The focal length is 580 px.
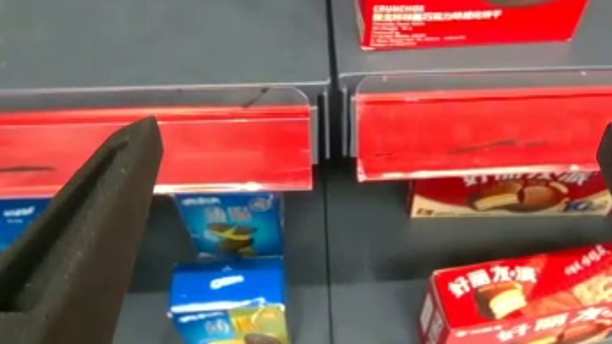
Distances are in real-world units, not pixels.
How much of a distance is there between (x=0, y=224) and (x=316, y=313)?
0.31m

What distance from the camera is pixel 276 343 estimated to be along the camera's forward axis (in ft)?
1.77

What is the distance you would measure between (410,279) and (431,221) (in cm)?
7.5

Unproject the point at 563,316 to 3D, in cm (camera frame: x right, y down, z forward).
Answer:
(22.2, 12.5, 48.6)

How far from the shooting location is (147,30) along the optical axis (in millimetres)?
264

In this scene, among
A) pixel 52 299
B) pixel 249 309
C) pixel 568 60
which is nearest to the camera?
pixel 52 299

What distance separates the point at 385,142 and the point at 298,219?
1.387 feet

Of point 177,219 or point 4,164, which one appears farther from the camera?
point 177,219

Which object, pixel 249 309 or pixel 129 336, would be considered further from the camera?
pixel 129 336

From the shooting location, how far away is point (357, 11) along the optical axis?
25.4 cm

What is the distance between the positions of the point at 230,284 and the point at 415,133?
0.945 ft

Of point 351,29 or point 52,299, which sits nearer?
point 52,299

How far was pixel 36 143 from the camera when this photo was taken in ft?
0.81

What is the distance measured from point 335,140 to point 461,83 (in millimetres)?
59

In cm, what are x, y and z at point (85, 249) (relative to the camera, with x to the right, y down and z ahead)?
(-3.2, 1.1, 8.8)

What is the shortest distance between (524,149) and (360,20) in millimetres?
90

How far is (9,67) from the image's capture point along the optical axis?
25.5cm

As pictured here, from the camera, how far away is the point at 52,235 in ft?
0.29

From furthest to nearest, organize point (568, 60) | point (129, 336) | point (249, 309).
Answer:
point (129, 336) → point (249, 309) → point (568, 60)

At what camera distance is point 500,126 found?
0.24 m

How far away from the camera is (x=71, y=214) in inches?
3.71

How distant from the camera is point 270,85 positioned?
0.790 feet

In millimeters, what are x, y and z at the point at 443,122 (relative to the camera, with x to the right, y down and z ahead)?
(58, -21, 239)
